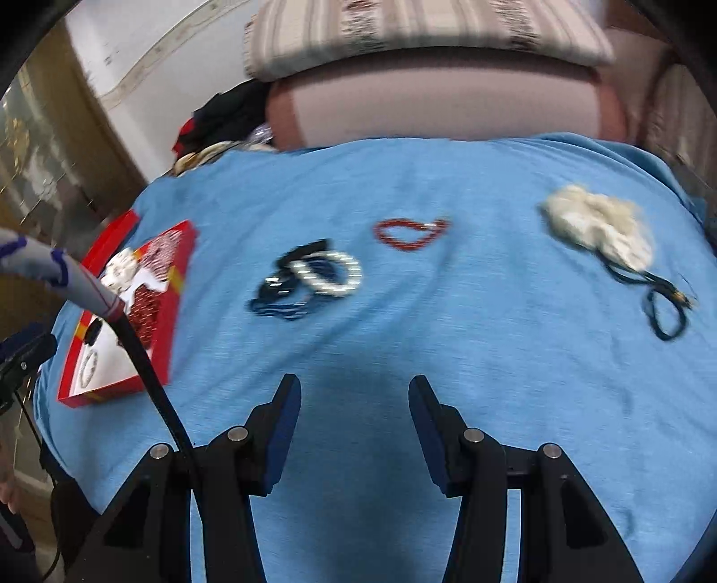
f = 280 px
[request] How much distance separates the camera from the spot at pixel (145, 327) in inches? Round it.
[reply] about 9 inches
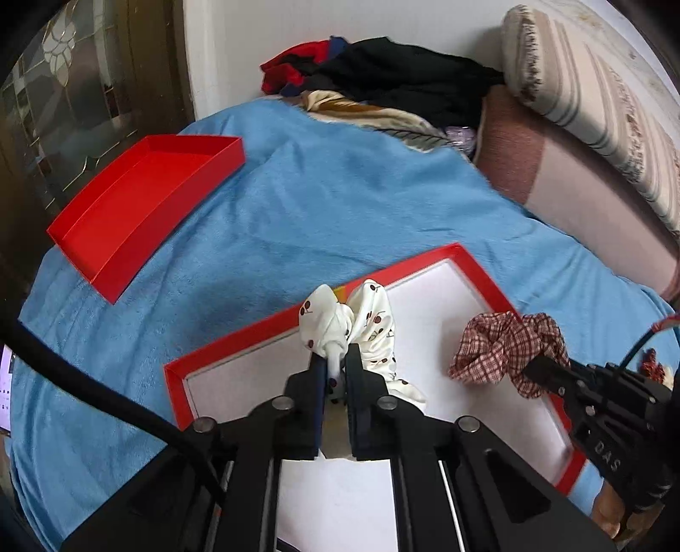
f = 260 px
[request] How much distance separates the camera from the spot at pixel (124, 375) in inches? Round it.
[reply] about 6 inches
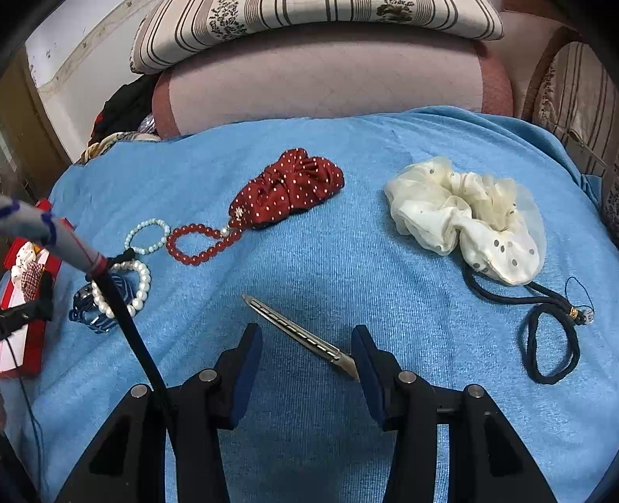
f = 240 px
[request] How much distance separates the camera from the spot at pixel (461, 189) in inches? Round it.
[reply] about 6 inches
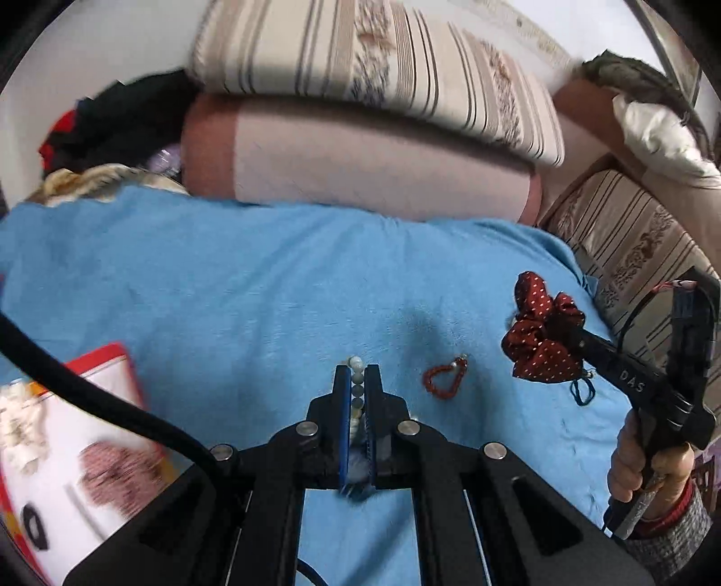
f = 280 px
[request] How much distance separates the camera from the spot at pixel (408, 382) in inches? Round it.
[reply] about 11 inches
